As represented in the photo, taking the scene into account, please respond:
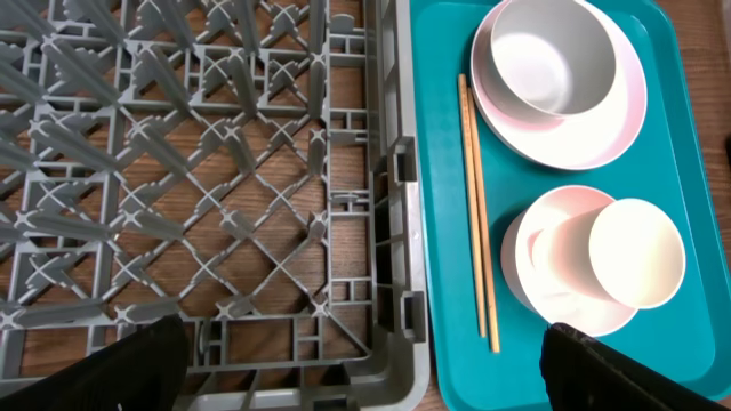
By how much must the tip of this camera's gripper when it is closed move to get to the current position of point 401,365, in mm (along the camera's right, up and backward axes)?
(22, -64, -132)

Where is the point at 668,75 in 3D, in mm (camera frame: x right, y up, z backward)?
(324, 140, -394)

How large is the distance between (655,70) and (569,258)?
0.28 metres

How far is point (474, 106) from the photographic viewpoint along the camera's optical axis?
353 mm

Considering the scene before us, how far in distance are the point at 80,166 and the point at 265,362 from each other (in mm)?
204

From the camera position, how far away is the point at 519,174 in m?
0.35

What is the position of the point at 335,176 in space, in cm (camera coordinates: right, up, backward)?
(-2.7, 2.6, -31.8)

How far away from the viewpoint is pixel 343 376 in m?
0.26

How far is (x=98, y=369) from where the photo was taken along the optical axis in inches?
2.57

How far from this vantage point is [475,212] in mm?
332

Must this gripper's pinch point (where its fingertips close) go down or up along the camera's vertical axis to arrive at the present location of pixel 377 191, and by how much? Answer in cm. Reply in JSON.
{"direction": "up", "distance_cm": 4.6}

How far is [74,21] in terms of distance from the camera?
0.973ft

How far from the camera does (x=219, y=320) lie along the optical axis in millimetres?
274

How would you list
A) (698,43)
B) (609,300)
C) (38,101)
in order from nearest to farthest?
(609,300)
(38,101)
(698,43)

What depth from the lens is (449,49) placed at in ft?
1.18

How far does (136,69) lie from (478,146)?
294mm

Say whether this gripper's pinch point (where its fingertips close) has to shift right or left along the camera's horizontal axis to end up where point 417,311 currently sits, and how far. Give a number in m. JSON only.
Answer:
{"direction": "right", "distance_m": 0.031}

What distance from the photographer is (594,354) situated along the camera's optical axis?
0.07 m

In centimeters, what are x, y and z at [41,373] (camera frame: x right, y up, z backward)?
(-23.1, -11.9, -26.2)

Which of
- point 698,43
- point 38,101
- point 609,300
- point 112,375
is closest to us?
point 112,375

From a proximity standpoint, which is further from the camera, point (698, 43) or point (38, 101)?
point (698, 43)

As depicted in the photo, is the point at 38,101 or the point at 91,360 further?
the point at 38,101

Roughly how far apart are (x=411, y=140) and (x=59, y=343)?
288mm

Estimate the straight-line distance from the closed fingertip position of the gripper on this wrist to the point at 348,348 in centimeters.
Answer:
20.7

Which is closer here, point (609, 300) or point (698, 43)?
point (609, 300)

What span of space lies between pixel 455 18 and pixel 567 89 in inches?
5.21

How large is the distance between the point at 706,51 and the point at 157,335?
58.8cm
